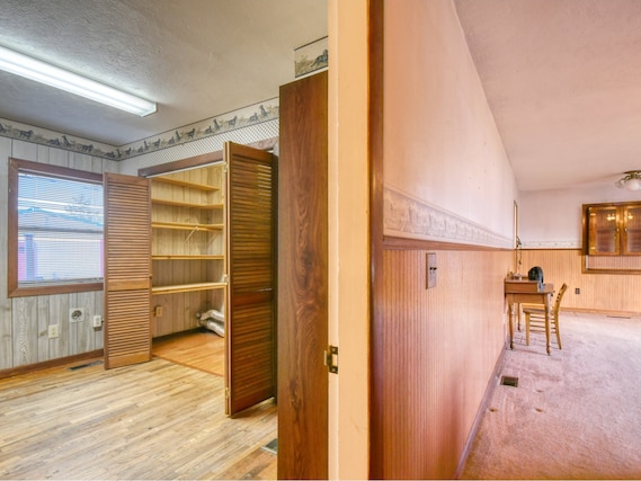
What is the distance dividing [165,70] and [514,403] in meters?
3.61

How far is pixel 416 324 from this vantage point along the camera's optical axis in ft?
3.68

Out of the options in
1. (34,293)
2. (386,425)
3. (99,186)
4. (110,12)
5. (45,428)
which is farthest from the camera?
(99,186)

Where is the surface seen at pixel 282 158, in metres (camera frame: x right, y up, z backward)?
(-0.17, 0.36, -1.41)

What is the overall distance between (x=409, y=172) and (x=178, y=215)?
4141 mm

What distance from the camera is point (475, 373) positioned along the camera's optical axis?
85.2 inches

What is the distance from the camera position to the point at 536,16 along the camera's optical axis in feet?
5.54

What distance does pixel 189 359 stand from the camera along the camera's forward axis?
11.5 feet

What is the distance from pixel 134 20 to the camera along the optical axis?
5.72 ft

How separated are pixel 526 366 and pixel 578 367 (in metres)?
0.47

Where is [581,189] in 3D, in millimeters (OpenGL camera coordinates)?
(5035, 979, -6529)

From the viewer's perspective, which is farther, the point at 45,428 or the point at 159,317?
the point at 159,317

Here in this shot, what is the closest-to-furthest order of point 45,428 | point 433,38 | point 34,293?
point 433,38 → point 45,428 → point 34,293

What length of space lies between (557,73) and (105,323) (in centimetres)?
429

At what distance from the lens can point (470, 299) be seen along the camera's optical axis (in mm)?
1968

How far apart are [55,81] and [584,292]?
8.45 m

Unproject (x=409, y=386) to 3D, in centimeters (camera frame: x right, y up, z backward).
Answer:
(29, -48, -107)

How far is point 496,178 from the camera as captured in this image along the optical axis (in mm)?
3147

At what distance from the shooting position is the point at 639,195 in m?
6.06

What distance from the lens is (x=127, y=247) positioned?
330 centimetres

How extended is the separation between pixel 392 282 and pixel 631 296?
7.53m

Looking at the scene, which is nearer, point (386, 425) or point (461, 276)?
point (386, 425)

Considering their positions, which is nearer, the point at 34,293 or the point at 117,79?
the point at 117,79
